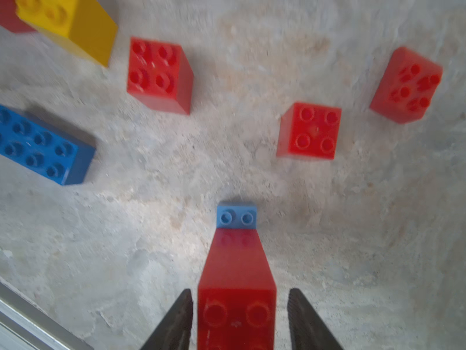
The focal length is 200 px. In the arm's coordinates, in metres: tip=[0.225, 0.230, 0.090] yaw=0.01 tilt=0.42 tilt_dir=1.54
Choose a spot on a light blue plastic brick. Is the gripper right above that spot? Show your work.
Light blue plastic brick: at (236, 215)
Where the gripper would land: (242, 296)
Gap right in the image ≈ -0.004 m
Gap up in the image ≈ 0.025 m
Image right, in the arm's axes = (cos(yaw), sin(yaw)) = (cos(0.01), sin(0.01)) = (1.000, 0.010)
Image up, in the arm's axes = (-sin(yaw), cos(yaw)) = (-0.010, 1.000)
Move = gap right * image right + gap up * image up = -0.004 * (1.000, 0.010) + 0.025 * (-0.010, 1.000) = (-0.004, 0.025) m
Target = tip + move = (0.225, 0.230) + (-0.004, 0.025) = (0.221, 0.255) m
Distance to move = sqrt((-0.004)^2 + 0.025^2) = 0.025 m
Lined up (within 0.02 m)? 0.025 >= 0.02, so no
